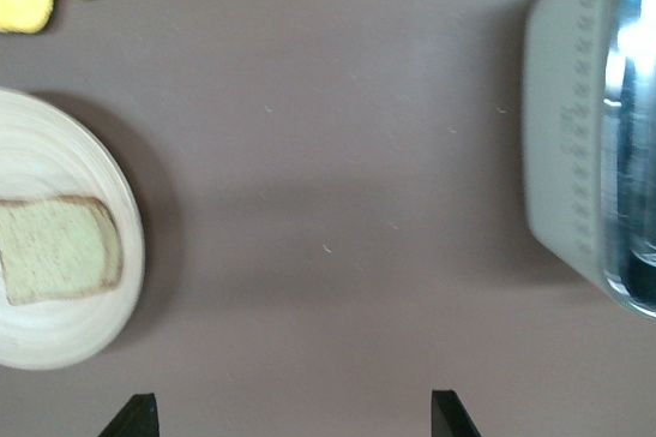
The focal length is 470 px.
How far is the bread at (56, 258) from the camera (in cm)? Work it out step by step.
Real size ≈ 10.7 cm
Endpoints: (50, 198), (61, 297)
Size in pixels = √((61 − 50)² + (297 − 198)²) = 100 px
Distance = focal length × real size / size in pixels = 470 × 10.7 / 100 = 50.3 cm
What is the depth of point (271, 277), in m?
0.50
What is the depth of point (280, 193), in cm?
47.5
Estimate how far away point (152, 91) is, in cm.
46.7
